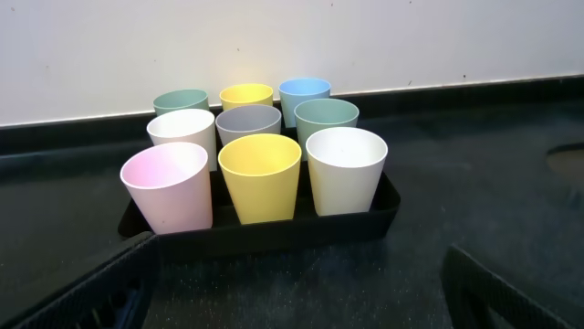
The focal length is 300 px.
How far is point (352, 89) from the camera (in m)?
0.489
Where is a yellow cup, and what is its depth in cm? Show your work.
Location: (260, 156)
Edges: (257, 135), (266, 221)
Size in pixels = sqrt((266 - 257)^2 + (221 - 135)^2) = 86 px
Actual size: about 8.5 cm
Depth = focal length * actual size / size in pixels = 300 * 8.5 / 86 = 29.7 cm
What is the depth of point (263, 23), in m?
0.418
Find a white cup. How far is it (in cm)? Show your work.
Location: (348, 150)
Edges: (345, 127), (352, 212)
Size in pixels = sqrt((352 - 345)^2 + (212 - 127)^2) = 85 px
Actual size: about 8.4 cm
Depth = focal length * actual size / size in pixels = 300 * 8.4 / 85 = 29.6 cm
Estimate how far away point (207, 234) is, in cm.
26.1
